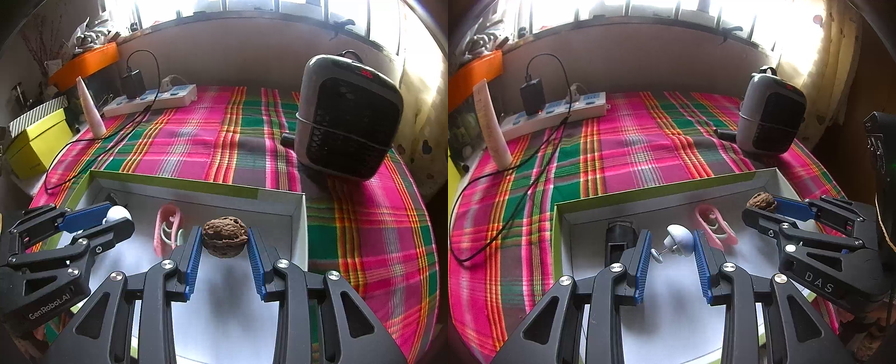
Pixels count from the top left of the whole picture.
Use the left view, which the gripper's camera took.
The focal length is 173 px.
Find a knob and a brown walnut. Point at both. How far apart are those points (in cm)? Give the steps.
Knob: at (119, 213), depth ≈ 12.2 cm
Brown walnut: at (225, 236), depth ≈ 10.6 cm
Difference in the image plane ≈ 8.7 cm
Depth difference = 12.2 - 10.6 = 1.6 cm
Straight-line distance = √(difference in the image plane² + depth difference²) = √(8.7² + 1.6²) = 8.8 cm
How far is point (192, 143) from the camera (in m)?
0.233
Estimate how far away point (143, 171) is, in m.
0.208
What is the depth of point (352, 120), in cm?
11.7
